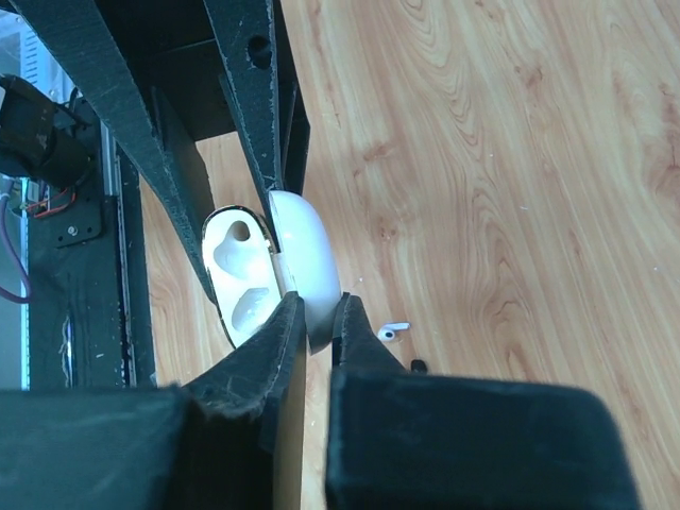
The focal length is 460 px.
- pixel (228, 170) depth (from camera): 526 millimeters
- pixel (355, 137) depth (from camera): 504 millimeters
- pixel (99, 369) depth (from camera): 497 millimeters
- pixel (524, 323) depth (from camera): 424 millimeters
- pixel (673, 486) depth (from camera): 372 millimeters
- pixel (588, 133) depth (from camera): 454 millimeters
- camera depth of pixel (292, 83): 179 millimeters
